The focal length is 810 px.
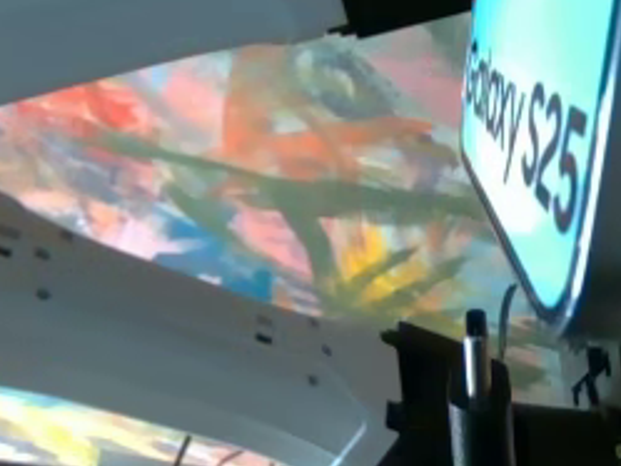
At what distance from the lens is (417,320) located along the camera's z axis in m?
1.39

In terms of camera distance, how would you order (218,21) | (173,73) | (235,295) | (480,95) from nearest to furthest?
(480,95)
(218,21)
(235,295)
(173,73)

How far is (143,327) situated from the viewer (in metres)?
0.33

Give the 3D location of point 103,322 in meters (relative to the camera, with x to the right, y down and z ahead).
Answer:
(-0.076, 0.034, 0.327)

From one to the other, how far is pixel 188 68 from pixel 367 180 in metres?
0.28

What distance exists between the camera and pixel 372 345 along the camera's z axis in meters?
0.38

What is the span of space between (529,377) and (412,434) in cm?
15.0

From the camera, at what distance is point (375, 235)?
1.22m

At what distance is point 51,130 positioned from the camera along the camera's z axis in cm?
110.3

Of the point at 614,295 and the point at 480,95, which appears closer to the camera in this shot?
the point at 614,295

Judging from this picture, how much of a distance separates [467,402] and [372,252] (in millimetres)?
1170

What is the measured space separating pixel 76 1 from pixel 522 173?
195 mm

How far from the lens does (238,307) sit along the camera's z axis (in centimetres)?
35.4

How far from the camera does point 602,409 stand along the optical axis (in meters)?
0.41

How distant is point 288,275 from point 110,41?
3.547 ft

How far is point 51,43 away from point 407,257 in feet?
3.41

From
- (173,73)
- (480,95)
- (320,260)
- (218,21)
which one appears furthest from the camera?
(320,260)

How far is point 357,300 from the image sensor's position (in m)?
1.35

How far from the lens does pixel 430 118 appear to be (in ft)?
3.33

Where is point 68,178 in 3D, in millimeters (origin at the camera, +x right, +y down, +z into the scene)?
(-317, -74, 1173)

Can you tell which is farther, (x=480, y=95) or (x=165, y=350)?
(x=165, y=350)

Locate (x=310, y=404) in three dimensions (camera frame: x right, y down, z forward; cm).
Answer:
(0.1, 7.3, 34.9)

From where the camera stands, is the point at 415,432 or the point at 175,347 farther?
the point at 415,432
